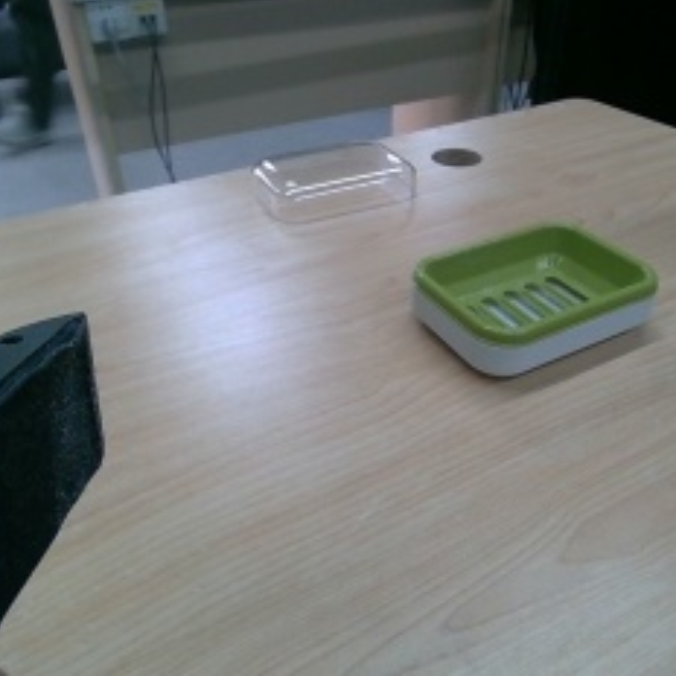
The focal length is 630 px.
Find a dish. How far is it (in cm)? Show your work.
Location: (537, 289)
Endpoints: (431, 328), (646, 265)
Apparent size = √((646 - 431)² + (328 - 265)²) = 224 px
Real size ≈ 13.4 cm
Depth = focal length · real size / apparent size = 630 · 13.4 / 224 = 37.7 cm
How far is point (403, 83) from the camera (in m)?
1.747
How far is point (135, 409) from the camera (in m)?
0.345
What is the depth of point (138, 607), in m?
0.252
